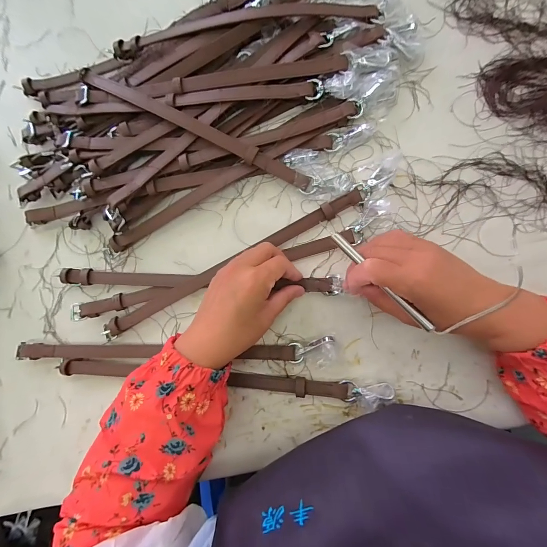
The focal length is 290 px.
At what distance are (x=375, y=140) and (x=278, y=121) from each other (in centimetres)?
11.8

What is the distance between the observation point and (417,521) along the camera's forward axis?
0.641 ft

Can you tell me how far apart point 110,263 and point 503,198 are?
1.499 feet

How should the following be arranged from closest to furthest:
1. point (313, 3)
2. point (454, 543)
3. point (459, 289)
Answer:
1. point (454, 543)
2. point (459, 289)
3. point (313, 3)

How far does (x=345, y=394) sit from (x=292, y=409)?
0.197 ft

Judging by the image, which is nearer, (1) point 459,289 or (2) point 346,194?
(1) point 459,289

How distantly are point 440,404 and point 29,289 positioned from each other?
1.670 feet

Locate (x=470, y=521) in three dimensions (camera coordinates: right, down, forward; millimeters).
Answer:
(130, 163, 192)

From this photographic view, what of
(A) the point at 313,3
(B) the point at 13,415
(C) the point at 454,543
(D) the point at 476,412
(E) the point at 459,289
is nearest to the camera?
(C) the point at 454,543

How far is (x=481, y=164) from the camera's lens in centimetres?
31.4

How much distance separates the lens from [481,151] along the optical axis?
1.031 ft

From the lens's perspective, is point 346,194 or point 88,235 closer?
point 346,194

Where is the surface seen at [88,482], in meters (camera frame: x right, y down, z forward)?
(-0.164, 0.185, 0.258)

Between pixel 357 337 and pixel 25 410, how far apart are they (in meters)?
0.413

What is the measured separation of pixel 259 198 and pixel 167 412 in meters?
0.243

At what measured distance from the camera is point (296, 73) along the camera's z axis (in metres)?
0.335

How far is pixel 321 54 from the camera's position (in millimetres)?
329

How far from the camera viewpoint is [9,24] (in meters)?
0.422

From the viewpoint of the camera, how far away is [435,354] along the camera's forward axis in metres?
0.305

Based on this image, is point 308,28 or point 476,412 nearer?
point 476,412

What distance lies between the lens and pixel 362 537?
18.9cm

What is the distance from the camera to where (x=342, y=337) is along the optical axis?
321 millimetres

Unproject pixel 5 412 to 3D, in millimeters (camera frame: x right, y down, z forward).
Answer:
(-335, 174, 364)
